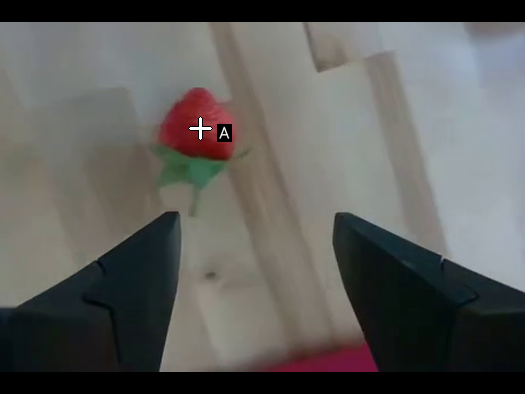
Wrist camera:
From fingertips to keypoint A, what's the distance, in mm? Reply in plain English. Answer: From the end effector fingertips to keypoint A it is 50 millimeters.
